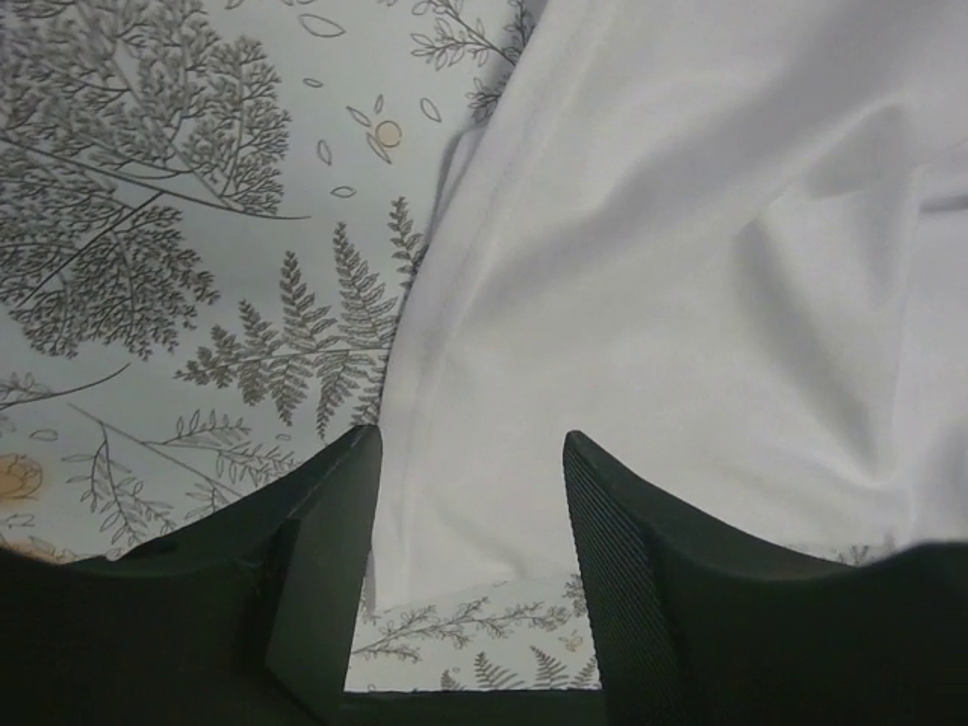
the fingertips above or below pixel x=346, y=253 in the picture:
below
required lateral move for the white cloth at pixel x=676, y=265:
right
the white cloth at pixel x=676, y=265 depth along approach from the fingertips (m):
0.093
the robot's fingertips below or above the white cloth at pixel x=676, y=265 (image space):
below
